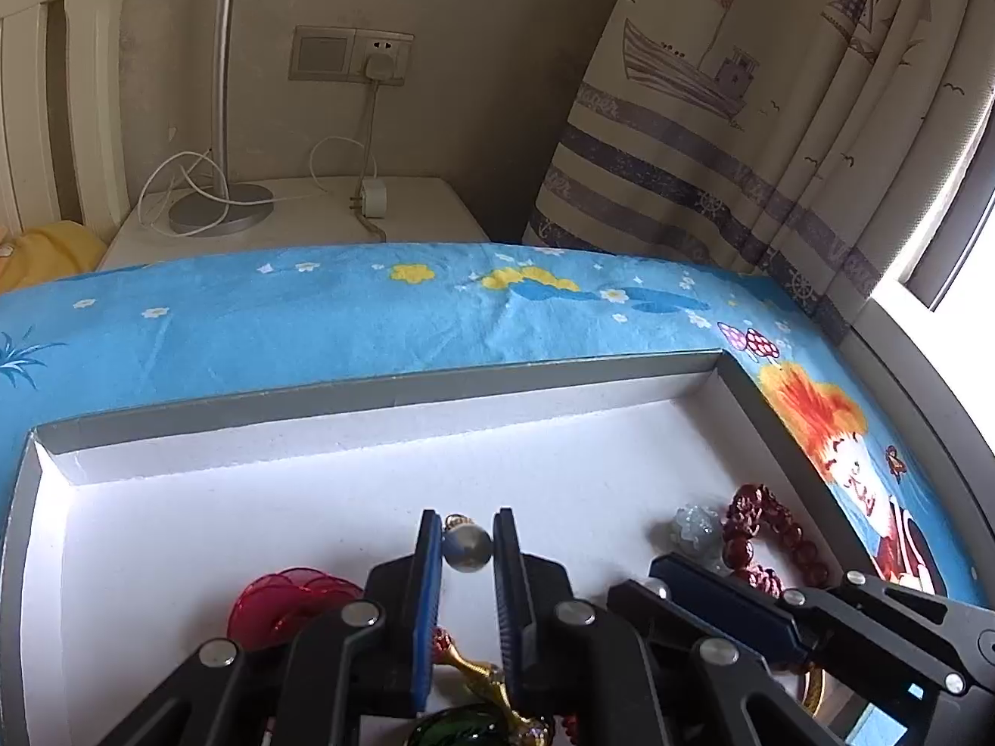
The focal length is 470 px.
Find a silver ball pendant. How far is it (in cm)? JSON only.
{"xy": [468, 547], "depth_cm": 12.4}
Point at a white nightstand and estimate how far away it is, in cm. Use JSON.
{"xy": [319, 216], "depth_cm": 55.7}
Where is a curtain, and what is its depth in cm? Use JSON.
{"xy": [773, 103], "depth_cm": 35.6}
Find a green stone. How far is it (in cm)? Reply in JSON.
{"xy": [459, 742], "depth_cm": 9.4}
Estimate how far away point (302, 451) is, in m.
0.150
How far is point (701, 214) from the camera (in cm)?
49.1
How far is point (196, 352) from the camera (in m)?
0.168
